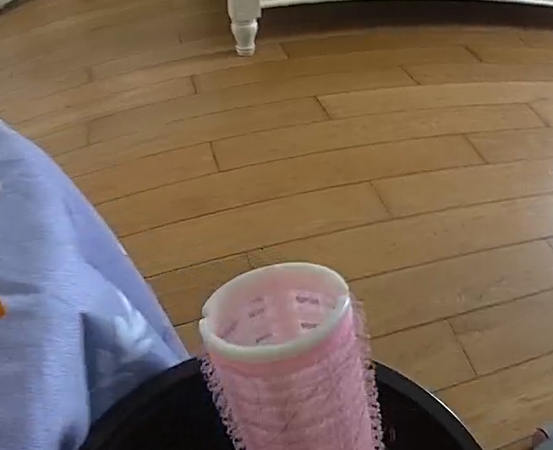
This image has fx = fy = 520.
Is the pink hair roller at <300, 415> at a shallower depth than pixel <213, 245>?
yes
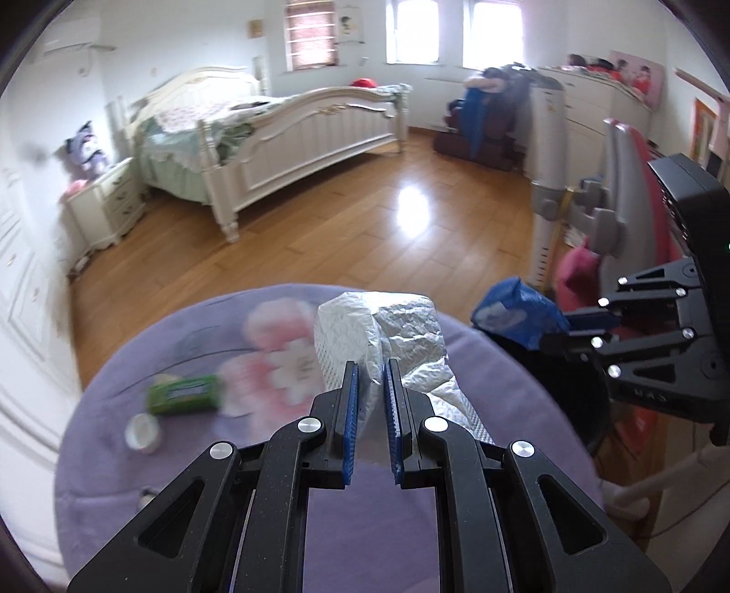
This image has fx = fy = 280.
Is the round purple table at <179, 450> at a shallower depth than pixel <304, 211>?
yes
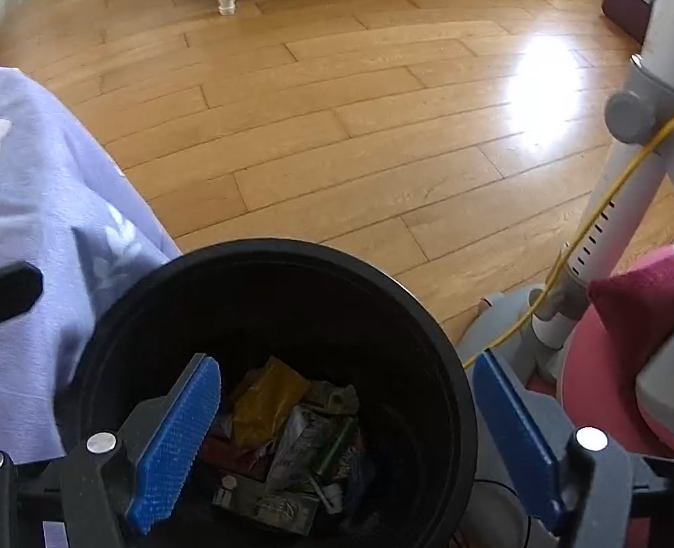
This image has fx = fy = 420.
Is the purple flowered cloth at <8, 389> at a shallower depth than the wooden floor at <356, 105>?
yes
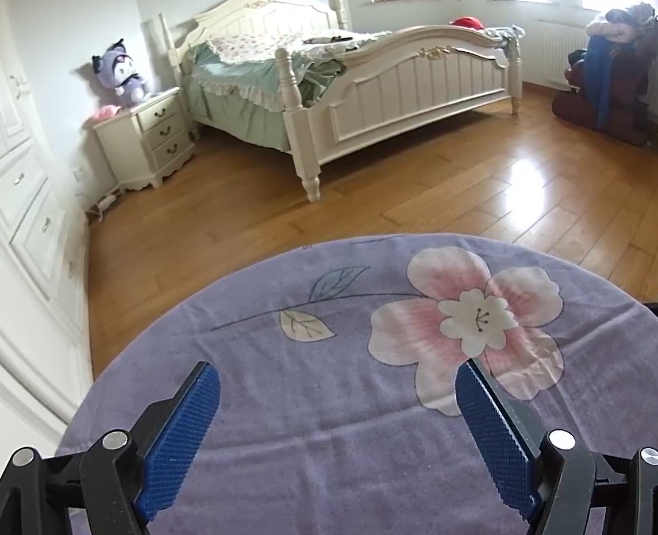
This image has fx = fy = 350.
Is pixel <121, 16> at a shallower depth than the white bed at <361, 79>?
no
